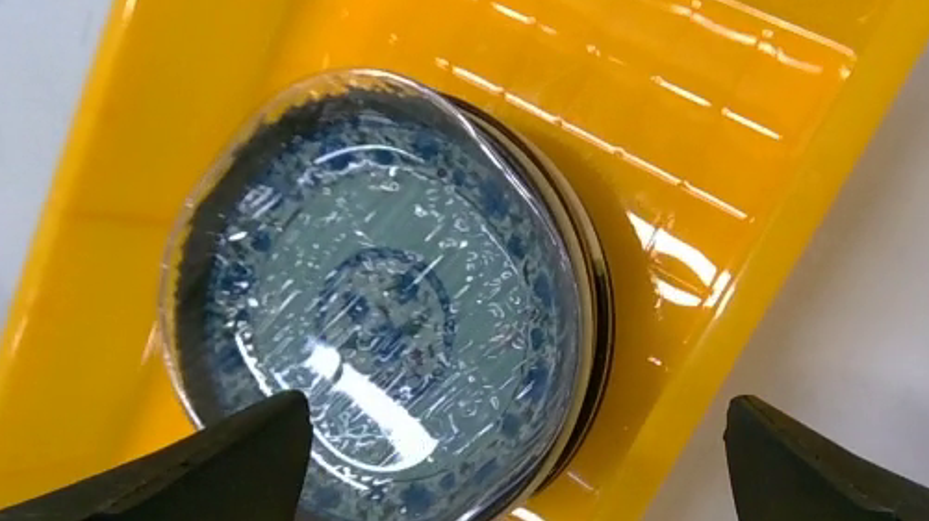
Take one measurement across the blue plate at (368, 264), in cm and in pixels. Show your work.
Actual size ≈ 15.3 cm
Opposite edges: (232, 150), (529, 488)
Size in the image = √((529 − 232)² + (488 − 150)²) = 450 px
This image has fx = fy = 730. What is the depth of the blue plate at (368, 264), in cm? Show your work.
Depth = focal length × actual size / size in the image = 730 × 15.3 / 450 = 24.8 cm
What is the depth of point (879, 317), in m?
0.228
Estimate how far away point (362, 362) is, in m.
0.252
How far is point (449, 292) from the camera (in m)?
0.238
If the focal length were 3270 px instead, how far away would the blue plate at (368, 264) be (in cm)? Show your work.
Depth = focal length × actual size / size in the image = 3270 × 15.3 / 450 = 111.2 cm
